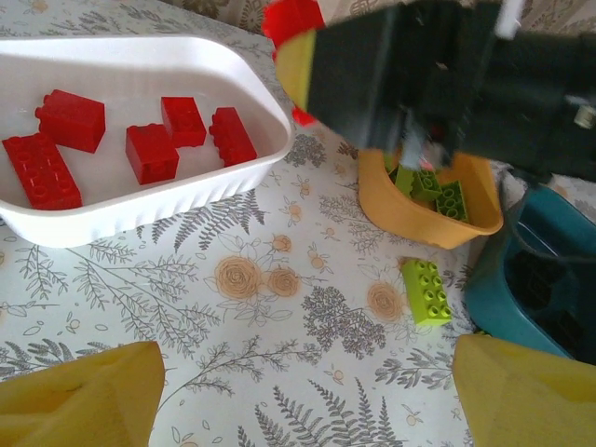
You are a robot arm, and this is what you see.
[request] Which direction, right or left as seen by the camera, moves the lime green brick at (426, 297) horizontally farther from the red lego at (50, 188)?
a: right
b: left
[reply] a
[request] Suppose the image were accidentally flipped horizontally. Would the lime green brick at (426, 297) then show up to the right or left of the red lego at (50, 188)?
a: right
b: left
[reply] b
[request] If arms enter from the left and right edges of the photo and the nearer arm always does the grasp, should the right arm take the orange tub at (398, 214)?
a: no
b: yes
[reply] b
